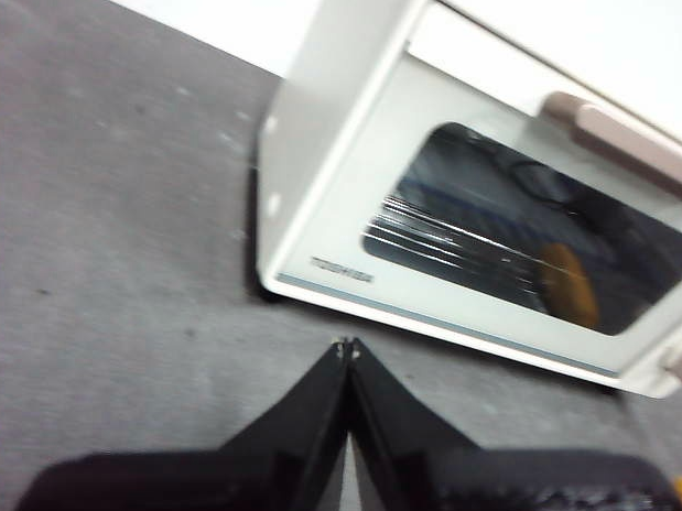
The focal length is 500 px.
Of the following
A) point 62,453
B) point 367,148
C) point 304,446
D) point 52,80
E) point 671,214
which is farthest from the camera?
point 52,80

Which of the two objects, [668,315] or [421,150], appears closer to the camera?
[421,150]

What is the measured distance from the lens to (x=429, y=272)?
29.8 centimetres

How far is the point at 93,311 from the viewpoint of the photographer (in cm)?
25.2

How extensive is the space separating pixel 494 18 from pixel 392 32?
42 millimetres

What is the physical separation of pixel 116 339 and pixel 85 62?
31.6 centimetres

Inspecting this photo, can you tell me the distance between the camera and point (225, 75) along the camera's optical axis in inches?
23.09

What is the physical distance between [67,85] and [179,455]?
43.0 cm

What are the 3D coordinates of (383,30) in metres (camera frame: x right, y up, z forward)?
(0.019, 0.102, 0.226)

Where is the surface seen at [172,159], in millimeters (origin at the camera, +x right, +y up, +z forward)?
(-131, 75, 392)

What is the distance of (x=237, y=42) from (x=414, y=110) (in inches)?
19.75

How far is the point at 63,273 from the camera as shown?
0.261 metres

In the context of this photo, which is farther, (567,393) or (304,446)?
(567,393)

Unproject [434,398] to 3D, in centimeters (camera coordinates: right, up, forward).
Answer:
(6.1, -9.3, 32.4)

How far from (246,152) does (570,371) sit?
0.329 metres

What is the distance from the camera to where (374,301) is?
1.007 feet

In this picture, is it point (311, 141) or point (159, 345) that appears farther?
point (311, 141)

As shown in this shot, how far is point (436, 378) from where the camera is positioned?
34.1 centimetres

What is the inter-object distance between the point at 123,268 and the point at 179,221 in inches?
2.50

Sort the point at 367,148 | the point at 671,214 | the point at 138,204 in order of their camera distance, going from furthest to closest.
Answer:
1. the point at 138,204
2. the point at 671,214
3. the point at 367,148

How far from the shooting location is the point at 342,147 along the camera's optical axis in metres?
0.241

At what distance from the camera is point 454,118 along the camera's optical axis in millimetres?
234

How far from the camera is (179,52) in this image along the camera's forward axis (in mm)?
575
